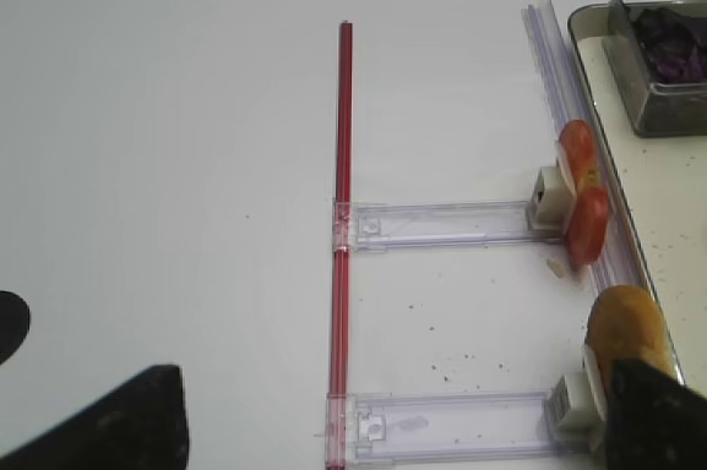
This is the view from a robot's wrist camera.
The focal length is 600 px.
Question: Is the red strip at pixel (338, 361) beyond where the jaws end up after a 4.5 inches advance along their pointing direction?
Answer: yes

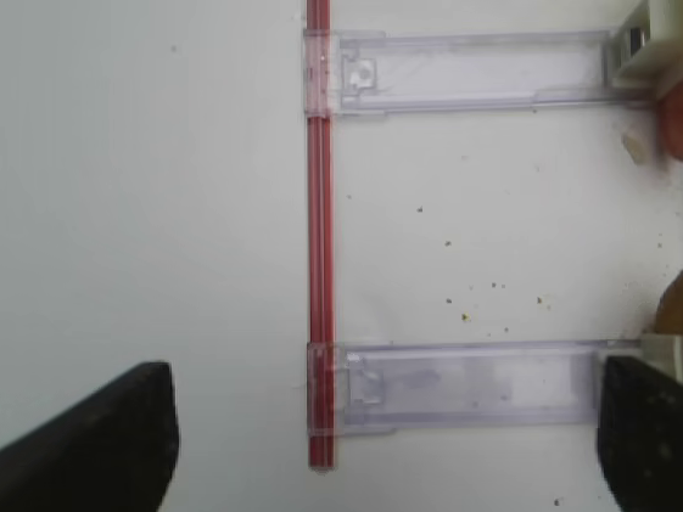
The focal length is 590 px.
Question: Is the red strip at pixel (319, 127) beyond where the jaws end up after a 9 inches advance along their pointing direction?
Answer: no

